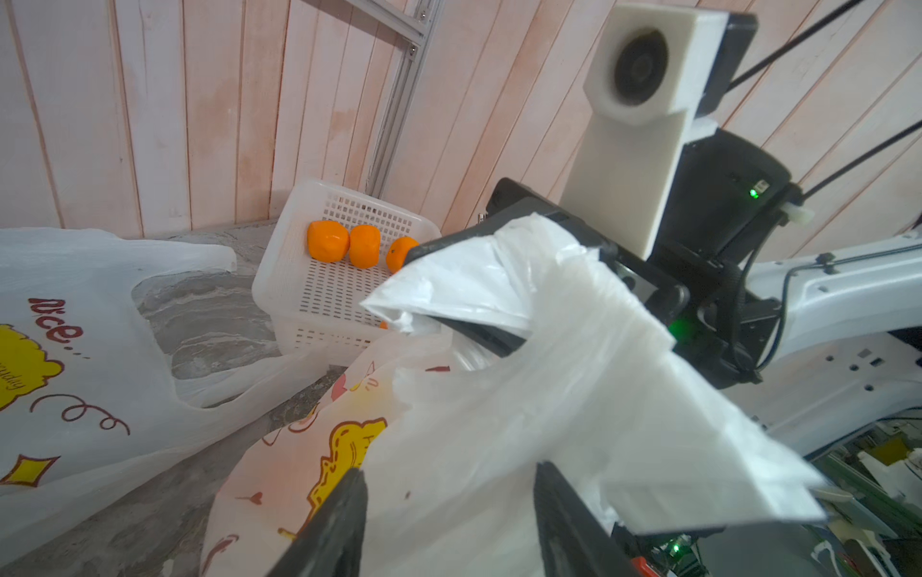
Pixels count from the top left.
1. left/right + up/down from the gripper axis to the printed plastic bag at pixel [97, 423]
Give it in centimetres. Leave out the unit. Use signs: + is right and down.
-28.4, 11.4
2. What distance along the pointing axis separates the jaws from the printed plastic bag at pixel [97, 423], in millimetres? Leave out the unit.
124
